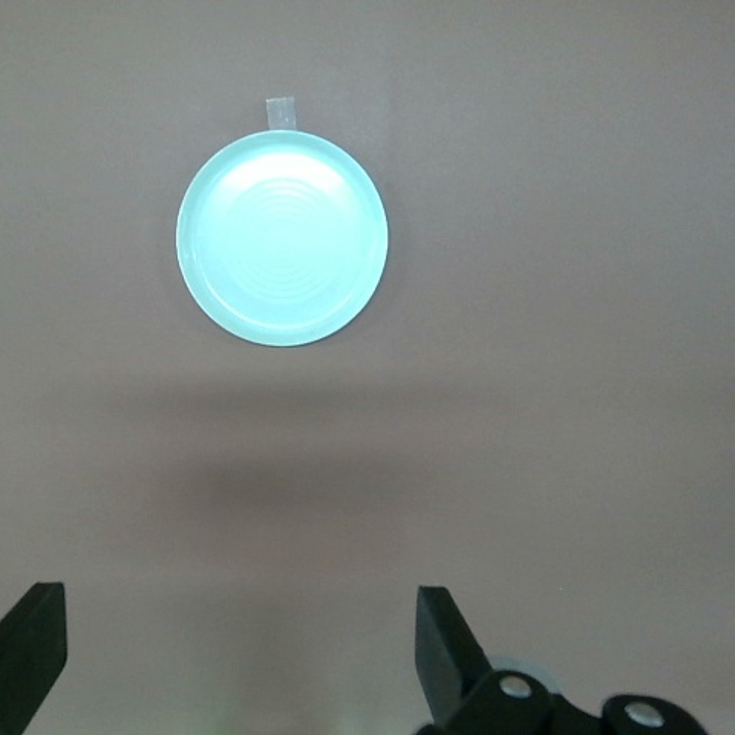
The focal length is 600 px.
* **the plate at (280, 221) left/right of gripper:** Right
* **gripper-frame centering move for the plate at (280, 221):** 0.4 in right; 6.5 in up
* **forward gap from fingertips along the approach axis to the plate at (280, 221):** 14.8 in
